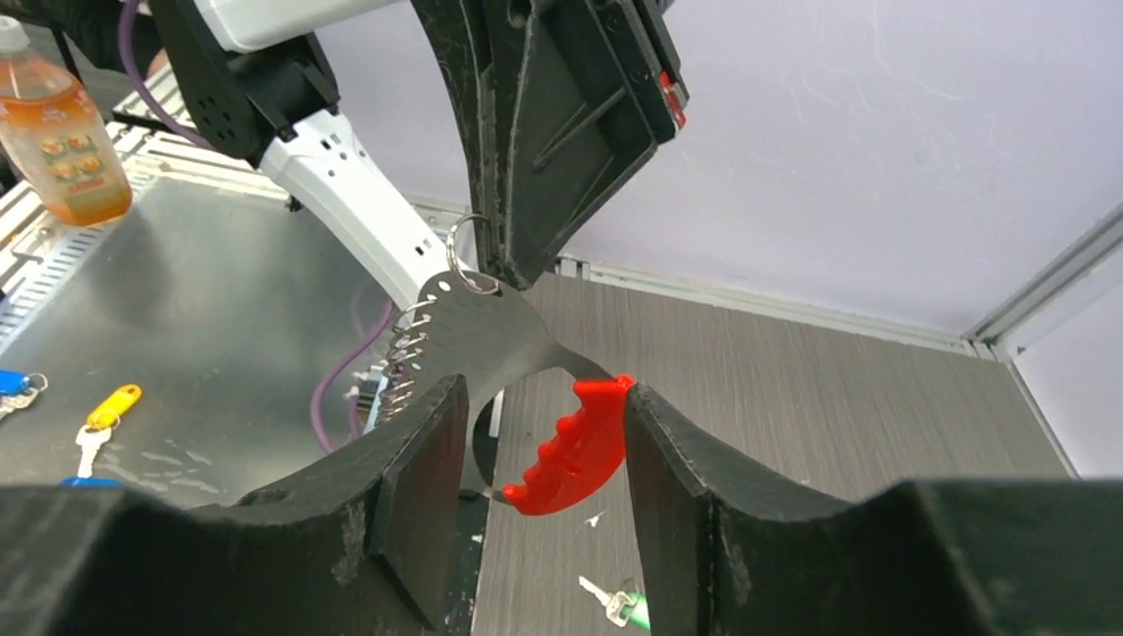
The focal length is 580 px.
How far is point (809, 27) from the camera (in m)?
0.581
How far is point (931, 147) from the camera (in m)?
0.668
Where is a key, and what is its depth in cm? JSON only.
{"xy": [92, 437], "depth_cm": 48.7}
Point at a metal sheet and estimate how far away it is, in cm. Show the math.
Position in the image: (200, 312)
Edge pixels: (34, 321), (320, 377)
Apparent size = sqrt((320 - 34)^2 + (377 - 321)^2) = 291 px
Actual size ≈ 27.6 cm
Distance from the camera = focal length * actual size / apparent size = 580 * 27.6 / 291 = 55.0 cm
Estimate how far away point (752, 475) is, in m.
0.086
